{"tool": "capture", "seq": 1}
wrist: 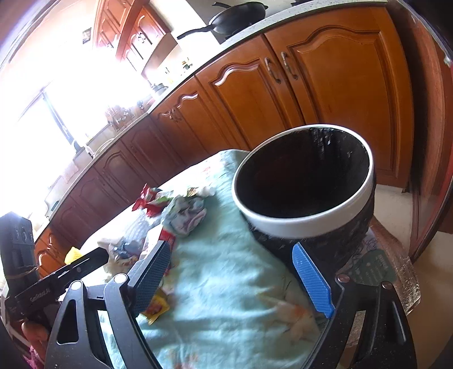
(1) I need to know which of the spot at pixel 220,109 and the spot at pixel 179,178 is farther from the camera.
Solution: spot at pixel 220,109
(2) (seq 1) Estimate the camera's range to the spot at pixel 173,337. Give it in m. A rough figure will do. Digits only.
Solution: 0.14
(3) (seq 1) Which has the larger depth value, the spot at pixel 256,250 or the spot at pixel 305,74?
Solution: spot at pixel 305,74
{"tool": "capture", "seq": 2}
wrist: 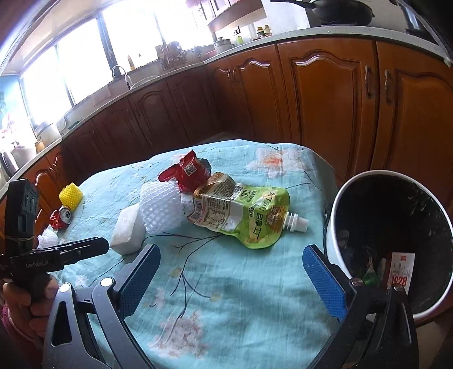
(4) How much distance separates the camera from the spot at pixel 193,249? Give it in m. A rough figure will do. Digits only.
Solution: 0.21
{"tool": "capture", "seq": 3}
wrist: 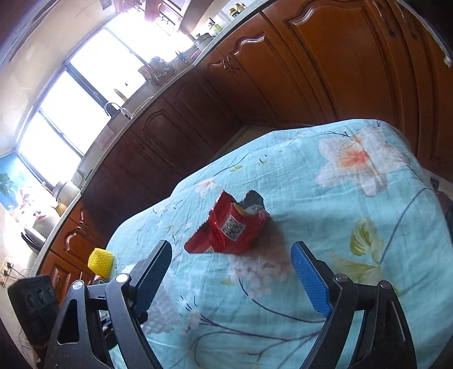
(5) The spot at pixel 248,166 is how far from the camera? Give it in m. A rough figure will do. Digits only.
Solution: 0.26
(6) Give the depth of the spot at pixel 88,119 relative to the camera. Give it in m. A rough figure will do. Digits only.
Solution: 1.34
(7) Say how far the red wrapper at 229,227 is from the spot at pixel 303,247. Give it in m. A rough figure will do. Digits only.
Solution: 0.06
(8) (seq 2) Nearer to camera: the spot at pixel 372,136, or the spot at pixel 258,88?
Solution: spot at pixel 372,136
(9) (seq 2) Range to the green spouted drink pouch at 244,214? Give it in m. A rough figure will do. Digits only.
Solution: 0.21
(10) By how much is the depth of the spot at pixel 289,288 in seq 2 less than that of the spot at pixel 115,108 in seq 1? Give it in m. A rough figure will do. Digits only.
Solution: 1.29
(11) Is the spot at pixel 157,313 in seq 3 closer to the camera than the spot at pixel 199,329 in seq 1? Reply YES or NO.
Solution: NO
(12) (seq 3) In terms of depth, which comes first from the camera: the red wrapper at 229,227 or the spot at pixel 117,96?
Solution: red wrapper at 229,227
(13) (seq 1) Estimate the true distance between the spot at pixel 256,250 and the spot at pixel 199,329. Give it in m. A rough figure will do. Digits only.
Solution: 0.11
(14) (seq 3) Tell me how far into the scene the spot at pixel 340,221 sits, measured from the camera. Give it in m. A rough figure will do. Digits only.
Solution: 0.12
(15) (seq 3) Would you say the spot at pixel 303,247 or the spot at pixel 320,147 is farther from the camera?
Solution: spot at pixel 320,147
